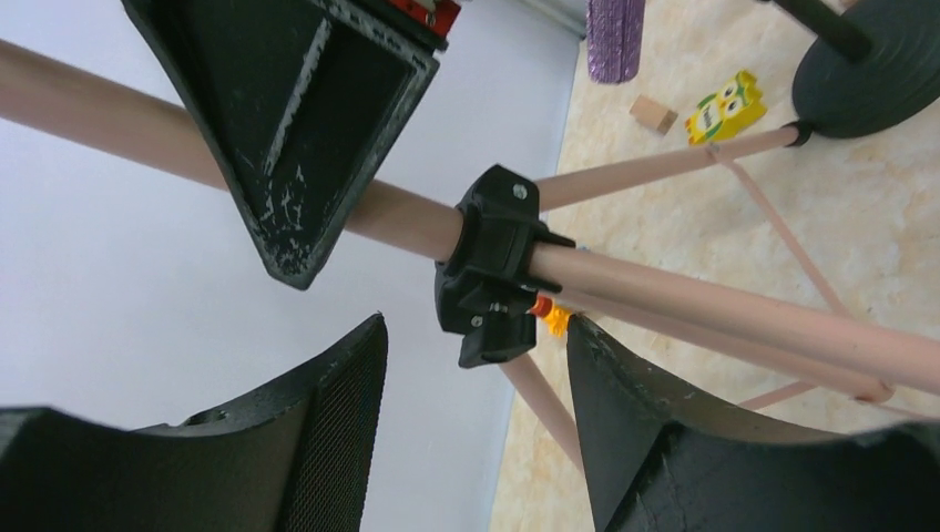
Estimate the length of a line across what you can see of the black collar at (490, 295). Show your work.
Actual size ≈ 6.7 cm
Edge pixels: (465, 367), (532, 183)
Apparent size = √((532 - 465)² + (367 - 183)²) = 196 px
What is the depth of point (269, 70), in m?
0.111
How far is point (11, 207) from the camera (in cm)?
49.0
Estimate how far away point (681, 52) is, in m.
0.559
